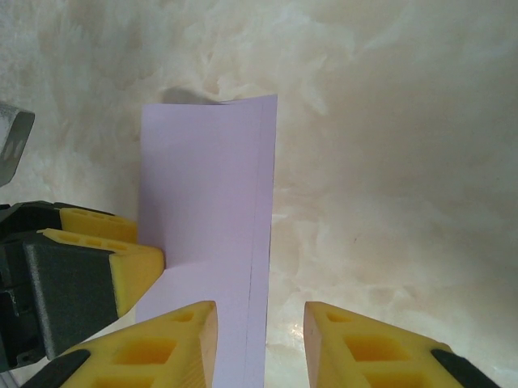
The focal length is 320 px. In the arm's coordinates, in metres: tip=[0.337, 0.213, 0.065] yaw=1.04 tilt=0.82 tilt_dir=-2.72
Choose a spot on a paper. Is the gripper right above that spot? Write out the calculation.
Paper: pixel (203, 186)
Spot straight below the gripper: (344, 279)
Error right in the picture ≈ -0.088 m
Error up in the picture ≈ 0.041 m
Picture right, in the arm's axes = (cos(yaw), sin(yaw)) = (cos(1.04), sin(1.04)) = (0.506, 0.862)
Picture up, in the arm's axes = (-sin(yaw), cos(yaw)) = (-0.862, 0.506)
Move = error right × picture right + error up × picture up = -0.088 × (0.506, 0.862) + 0.041 × (-0.862, 0.506) = (-0.080, -0.055) m
Target = tip + move = (0.337, 0.213) + (-0.080, -0.055) = (0.257, 0.158) m
Distance to move = √((-0.080)² + (-0.055)²) = 0.097 m
Lined up (within 0.02 m)? 0.097 ≥ 0.02, so no
